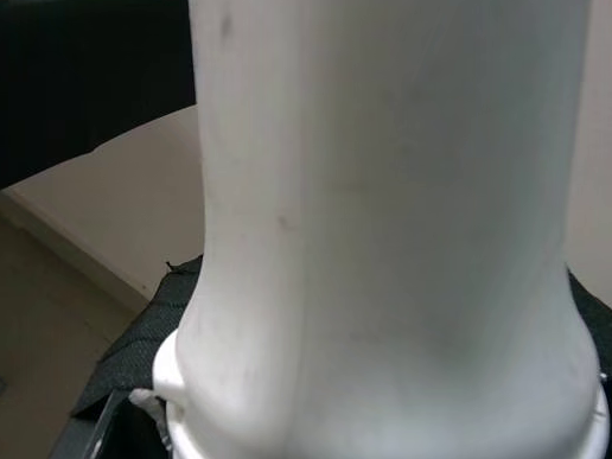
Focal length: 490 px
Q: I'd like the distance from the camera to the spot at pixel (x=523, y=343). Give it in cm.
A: ~6.1 centimeters
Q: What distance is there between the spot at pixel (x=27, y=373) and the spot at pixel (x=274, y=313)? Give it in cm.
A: ~91.1 centimeters
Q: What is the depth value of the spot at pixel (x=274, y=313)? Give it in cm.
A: ~6.1 centimeters
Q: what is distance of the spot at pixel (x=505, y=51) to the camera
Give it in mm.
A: ~50 millimeters
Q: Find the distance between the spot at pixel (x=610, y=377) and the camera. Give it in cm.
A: ~6.4 centimeters
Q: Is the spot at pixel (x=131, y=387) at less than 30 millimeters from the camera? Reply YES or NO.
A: NO
